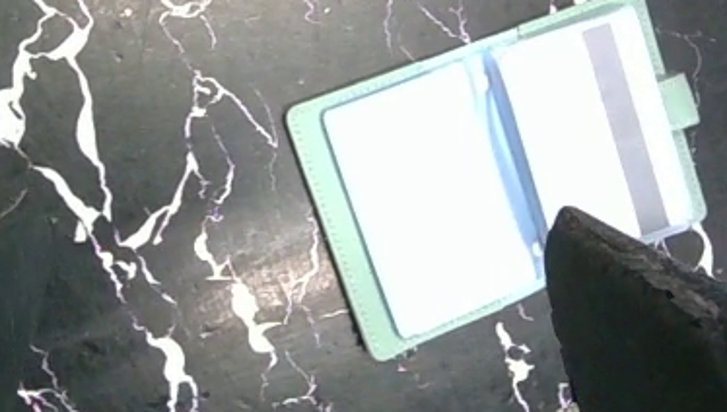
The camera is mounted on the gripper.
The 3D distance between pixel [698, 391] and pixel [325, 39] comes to 10in.
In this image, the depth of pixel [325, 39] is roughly 13in.
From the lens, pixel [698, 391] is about 4in away.
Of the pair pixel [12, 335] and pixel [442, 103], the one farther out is pixel [442, 103].
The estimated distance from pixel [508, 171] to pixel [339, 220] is 3in.
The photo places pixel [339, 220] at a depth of 13in.
